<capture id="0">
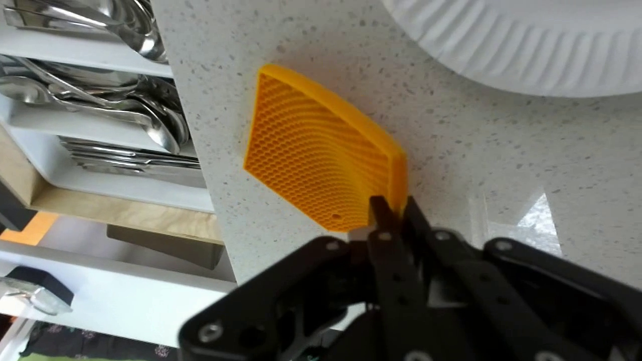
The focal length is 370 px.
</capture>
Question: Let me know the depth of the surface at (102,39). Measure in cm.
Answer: 39.5

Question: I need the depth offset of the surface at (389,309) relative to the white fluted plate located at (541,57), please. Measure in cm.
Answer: -9.1

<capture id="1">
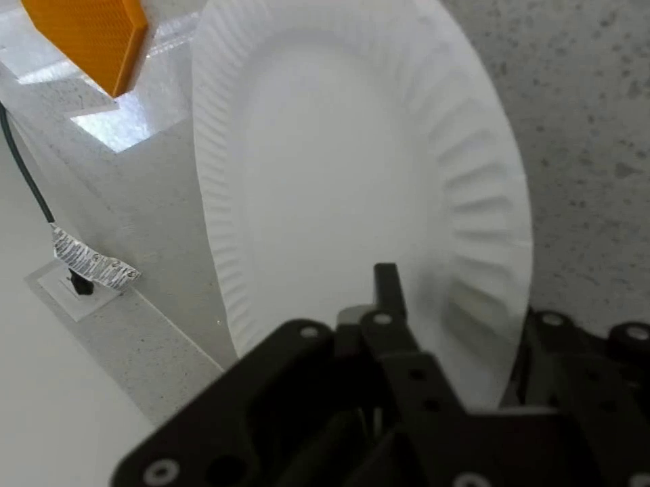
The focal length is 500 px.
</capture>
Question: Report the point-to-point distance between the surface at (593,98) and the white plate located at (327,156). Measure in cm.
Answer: 10.1

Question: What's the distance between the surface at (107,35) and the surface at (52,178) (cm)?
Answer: 51.6

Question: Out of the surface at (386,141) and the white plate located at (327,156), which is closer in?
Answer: surface at (386,141)

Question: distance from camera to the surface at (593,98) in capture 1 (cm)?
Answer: 13.3

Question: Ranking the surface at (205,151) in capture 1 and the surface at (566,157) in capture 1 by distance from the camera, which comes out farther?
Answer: surface at (205,151) in capture 1

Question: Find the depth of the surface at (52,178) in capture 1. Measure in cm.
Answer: 74.7

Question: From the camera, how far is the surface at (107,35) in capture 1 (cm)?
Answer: 30.7

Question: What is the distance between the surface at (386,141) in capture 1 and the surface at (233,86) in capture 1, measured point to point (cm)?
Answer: 9.0

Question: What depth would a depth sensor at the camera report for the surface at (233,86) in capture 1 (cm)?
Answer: 22.7

